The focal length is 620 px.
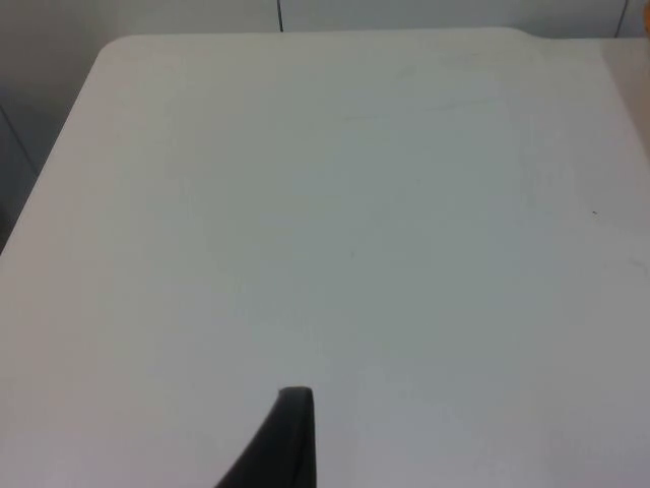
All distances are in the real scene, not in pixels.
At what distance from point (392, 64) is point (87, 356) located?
1.486 feet

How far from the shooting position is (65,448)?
416 mm

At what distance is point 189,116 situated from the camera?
2.147ft

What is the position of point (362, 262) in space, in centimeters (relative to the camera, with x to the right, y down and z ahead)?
(2.8, 0.6, 51.6)

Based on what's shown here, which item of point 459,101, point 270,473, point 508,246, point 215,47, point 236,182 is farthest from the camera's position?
point 215,47

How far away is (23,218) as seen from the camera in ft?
1.845

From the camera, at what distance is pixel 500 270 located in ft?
1.659

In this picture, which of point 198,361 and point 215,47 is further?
point 215,47

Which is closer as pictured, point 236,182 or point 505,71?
point 236,182

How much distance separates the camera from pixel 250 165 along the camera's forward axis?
0.601 metres

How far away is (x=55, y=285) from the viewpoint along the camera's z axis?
51.0 cm

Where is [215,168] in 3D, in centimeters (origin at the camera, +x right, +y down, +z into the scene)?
(-10.9, -8.3, 60.0)

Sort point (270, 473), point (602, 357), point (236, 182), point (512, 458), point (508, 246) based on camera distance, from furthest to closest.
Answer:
point (236, 182) → point (508, 246) → point (602, 357) → point (512, 458) → point (270, 473)

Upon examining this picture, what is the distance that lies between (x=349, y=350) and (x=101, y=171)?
12.28 inches

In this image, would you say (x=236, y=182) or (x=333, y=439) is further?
(x=236, y=182)

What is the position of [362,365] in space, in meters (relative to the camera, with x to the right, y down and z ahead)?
(0.024, 0.080, 0.452)

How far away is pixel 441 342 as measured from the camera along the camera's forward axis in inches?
18.23

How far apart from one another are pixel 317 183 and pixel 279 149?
6.3 centimetres

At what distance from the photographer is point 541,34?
29.33 inches

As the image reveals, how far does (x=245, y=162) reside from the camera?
60.4 cm

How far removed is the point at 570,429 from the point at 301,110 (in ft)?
1.333

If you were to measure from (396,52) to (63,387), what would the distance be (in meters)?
0.504

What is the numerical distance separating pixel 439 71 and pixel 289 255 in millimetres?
307
